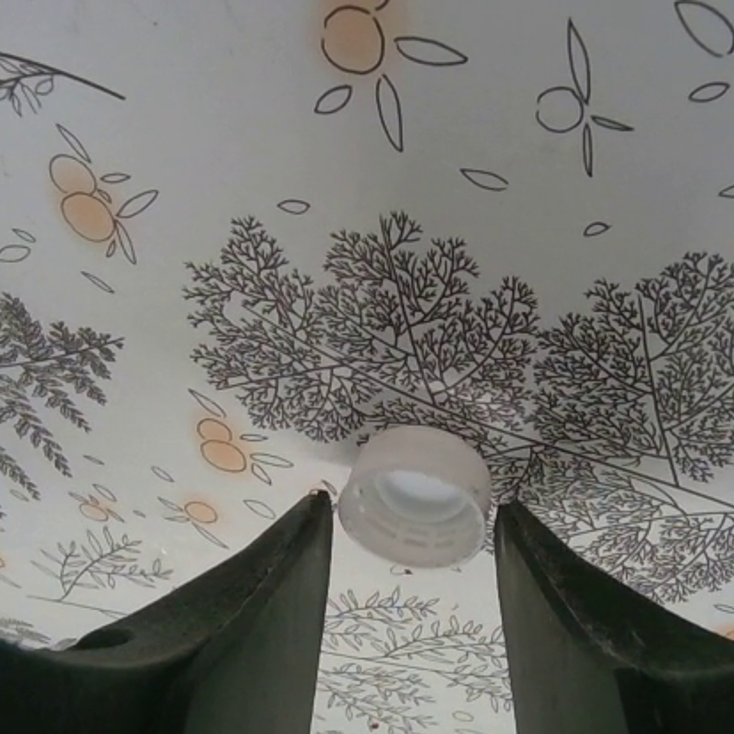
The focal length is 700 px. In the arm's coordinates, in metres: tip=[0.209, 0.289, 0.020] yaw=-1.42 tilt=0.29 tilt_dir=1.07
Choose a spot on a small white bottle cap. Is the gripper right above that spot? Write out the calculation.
Small white bottle cap: pixel (413, 504)
Spot straight below the gripper: (417, 495)
Error right in the picture: about -0.001 m
Error up in the picture: about -0.003 m
Picture right, in the arm's axes = (cos(yaw), sin(yaw)) = (cos(-1.42), sin(-1.42)) = (0.150, -0.989)
Picture up, in the arm's axes = (-sin(yaw), cos(yaw)) = (0.989, 0.150)
Move = error right * picture right + error up * picture up = -0.001 * (0.150, -0.989) + (-0.003) * (0.989, 0.150) = (-0.003, 0.001) m
Target = tip + move = (0.209, 0.289) + (-0.003, 0.001) = (0.206, 0.290) m
Length of the move = sqrt((-0.003)^2 + 0.001^2) = 0.003 m
Lined up (within 0.02 m)? 0.003 < 0.02, so yes
